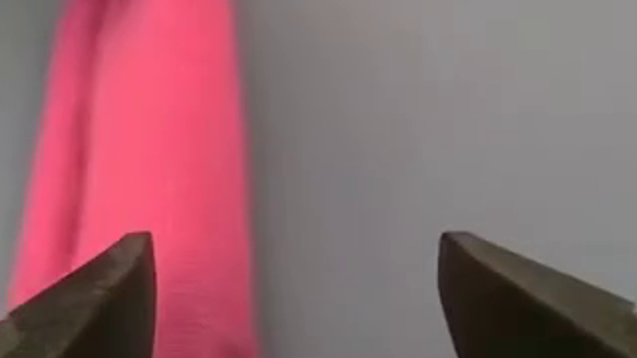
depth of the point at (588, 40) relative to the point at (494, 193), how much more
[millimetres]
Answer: Roughly 35 millimeters
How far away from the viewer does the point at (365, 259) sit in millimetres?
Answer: Roughly 168 millimeters
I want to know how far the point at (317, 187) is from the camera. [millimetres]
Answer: Roughly 181 millimeters
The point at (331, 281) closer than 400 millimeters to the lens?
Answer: Yes
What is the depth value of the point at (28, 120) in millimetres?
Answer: Roughly 195 millimeters
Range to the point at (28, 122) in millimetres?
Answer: Roughly 194 millimeters
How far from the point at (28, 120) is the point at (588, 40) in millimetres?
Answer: Roughly 180 millimeters
